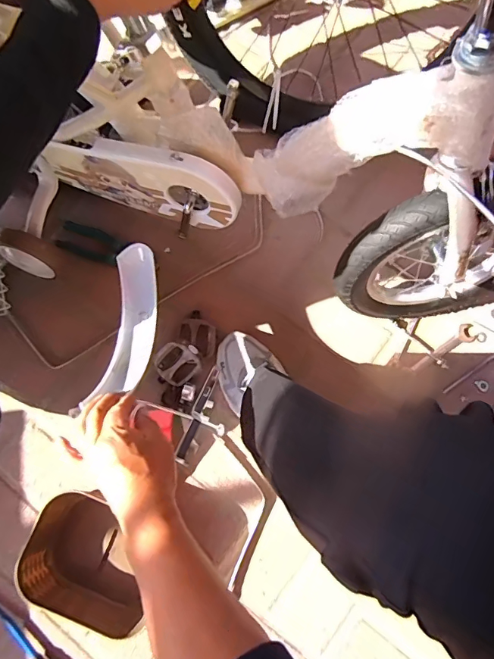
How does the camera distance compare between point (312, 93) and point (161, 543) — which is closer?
point (161, 543)

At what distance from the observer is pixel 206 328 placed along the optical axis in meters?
0.73

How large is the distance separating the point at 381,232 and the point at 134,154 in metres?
0.33

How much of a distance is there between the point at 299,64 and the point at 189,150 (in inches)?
18.99

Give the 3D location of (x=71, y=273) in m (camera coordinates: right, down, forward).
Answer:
(-0.307, -0.099, 0.756)

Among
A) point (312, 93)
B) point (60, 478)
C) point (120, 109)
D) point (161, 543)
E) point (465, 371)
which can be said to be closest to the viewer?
point (161, 543)

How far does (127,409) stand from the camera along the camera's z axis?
45.9 centimetres

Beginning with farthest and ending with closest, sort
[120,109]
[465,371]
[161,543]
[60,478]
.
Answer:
[465,371], [60,478], [120,109], [161,543]

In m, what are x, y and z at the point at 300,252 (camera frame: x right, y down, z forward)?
(0.095, -0.138, 0.784)

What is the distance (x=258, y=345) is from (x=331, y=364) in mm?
135

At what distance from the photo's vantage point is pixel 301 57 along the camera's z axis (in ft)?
2.89

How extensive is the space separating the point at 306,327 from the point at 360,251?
0.23 meters

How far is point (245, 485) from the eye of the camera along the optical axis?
2.324ft

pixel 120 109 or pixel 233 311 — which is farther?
pixel 233 311

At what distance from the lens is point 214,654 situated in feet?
1.04

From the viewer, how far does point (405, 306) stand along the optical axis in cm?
71.0

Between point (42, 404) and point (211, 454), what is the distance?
0.29 metres

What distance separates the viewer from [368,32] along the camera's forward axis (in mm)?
856

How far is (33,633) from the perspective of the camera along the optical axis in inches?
25.35

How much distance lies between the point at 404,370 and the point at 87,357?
54.2 centimetres

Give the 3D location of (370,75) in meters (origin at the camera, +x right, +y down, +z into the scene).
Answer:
(0.246, -0.505, 0.877)

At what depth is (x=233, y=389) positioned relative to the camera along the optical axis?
27.94 inches
